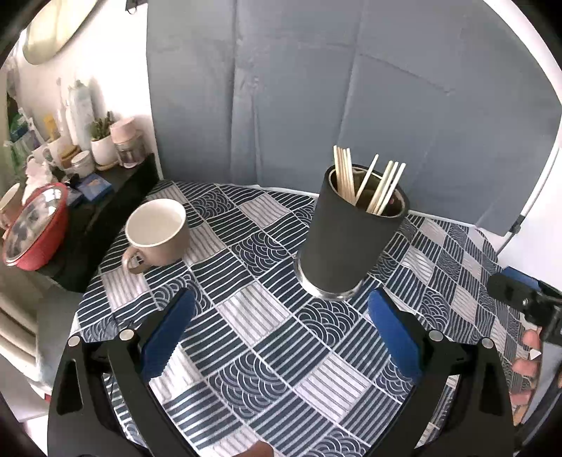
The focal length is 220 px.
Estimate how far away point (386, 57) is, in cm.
24.5
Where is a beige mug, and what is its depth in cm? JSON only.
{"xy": [158, 230], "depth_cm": 30.4}
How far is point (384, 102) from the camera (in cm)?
30.6
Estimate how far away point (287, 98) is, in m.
0.328
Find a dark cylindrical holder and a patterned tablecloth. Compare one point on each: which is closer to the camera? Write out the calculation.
Dark cylindrical holder: at (346, 239), depth: about 22.8 cm
Patterned tablecloth: at (253, 316), depth: about 27.2 cm
Comparison: 22.8 < 27.2
Closer to the camera: dark cylindrical holder
